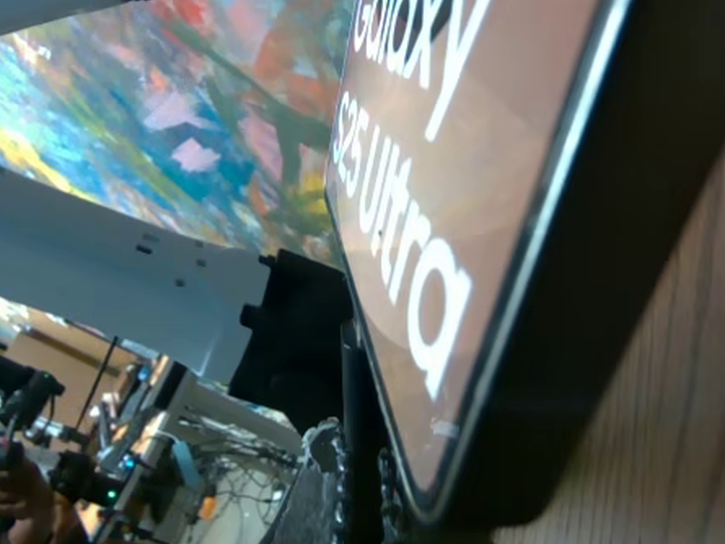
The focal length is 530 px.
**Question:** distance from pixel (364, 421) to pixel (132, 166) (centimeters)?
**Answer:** 143.2 cm

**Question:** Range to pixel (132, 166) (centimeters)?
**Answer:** 134.9 cm

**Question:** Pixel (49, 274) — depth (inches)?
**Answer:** 9.7 in

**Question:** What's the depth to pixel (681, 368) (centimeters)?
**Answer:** 25.4 cm

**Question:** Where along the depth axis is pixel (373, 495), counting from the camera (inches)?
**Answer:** 2.8 in

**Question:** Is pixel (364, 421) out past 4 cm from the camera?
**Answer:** yes

